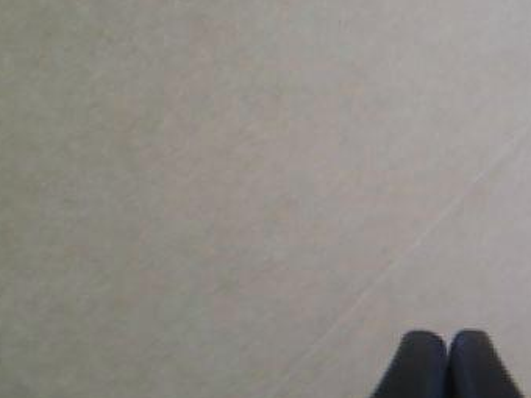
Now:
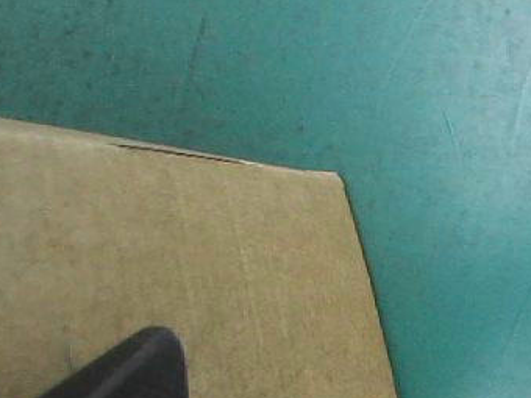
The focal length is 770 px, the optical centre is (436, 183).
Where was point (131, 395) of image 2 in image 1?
on the gripper
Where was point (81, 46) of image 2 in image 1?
out of view
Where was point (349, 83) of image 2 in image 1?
out of view
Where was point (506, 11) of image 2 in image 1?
out of view
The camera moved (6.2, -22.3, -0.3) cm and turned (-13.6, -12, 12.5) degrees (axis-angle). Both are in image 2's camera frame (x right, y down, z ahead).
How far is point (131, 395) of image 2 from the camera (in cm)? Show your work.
In image 1: it moves with the camera, so can't triangulate
Depth ~ 10.2 cm
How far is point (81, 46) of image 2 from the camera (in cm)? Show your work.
In image 1: out of view, so can't triangulate
Depth ~ 29.3 cm
